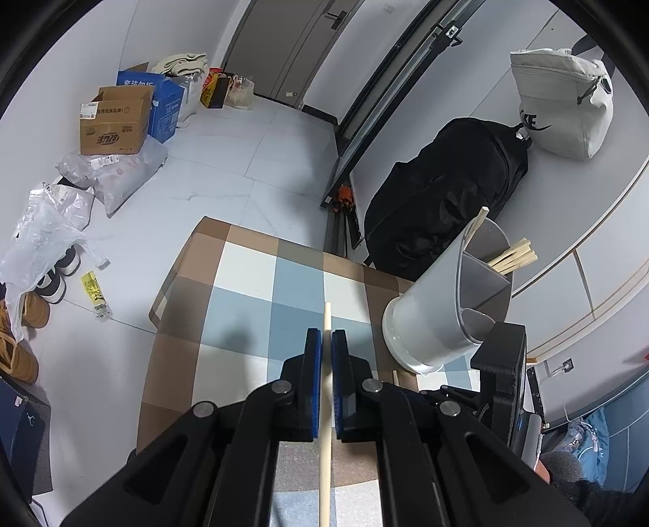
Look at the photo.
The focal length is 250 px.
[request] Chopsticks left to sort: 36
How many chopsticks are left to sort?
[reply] There are 36 chopsticks left to sort.
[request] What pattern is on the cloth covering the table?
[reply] A checked plaid pattern
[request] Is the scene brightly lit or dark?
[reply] Bright
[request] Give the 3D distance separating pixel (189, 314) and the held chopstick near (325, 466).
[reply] 0.168 m
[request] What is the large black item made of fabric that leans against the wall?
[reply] It is a black bag.
